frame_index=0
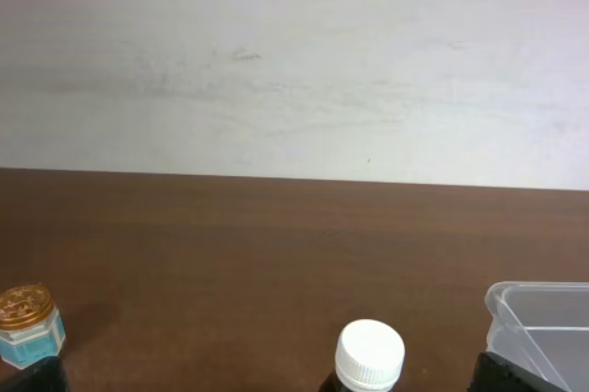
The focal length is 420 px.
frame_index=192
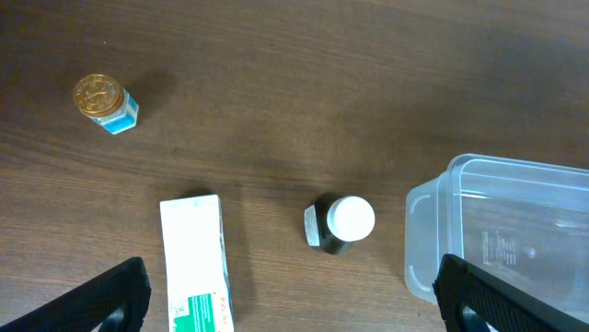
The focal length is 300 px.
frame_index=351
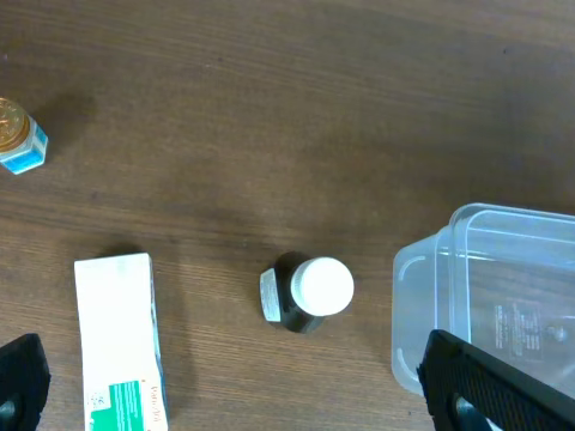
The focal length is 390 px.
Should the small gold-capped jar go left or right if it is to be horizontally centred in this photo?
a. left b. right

b

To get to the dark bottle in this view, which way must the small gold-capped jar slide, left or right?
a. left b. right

b

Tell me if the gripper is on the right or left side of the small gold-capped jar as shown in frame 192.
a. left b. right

b

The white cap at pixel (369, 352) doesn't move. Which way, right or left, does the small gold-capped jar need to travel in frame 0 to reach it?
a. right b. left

a

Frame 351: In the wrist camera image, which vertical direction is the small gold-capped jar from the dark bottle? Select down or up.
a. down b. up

b

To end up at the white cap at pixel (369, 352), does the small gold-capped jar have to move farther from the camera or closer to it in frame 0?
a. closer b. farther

a

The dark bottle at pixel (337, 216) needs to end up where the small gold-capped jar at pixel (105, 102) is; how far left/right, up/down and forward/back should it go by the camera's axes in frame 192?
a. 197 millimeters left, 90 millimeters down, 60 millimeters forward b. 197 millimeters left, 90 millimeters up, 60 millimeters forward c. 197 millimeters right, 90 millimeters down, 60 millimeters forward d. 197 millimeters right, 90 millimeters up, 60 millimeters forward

b

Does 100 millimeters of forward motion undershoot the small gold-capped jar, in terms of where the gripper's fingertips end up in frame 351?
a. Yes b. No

a

